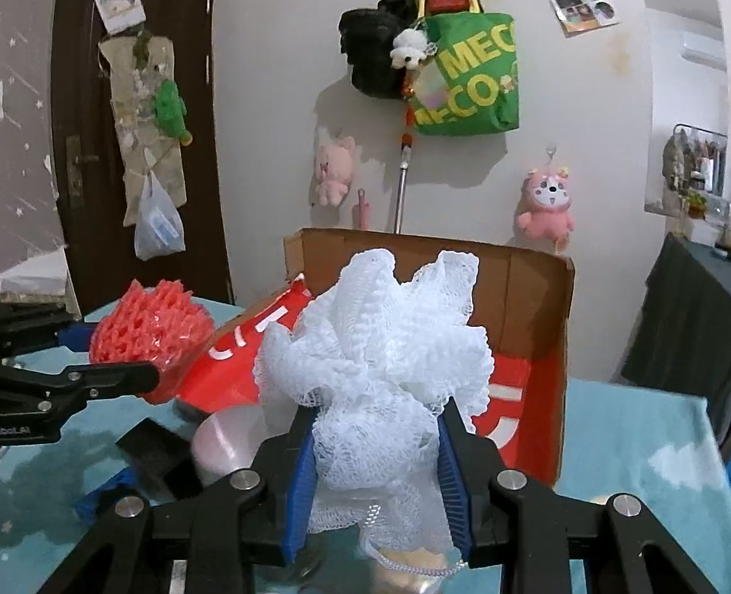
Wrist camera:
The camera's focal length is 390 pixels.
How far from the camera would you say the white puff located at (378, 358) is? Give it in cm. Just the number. 10.9
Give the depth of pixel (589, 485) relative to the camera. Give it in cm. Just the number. 27.1
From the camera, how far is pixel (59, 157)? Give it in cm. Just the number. 96.3
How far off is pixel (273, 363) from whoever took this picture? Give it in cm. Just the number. 12.4
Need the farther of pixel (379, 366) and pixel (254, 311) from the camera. pixel (254, 311)
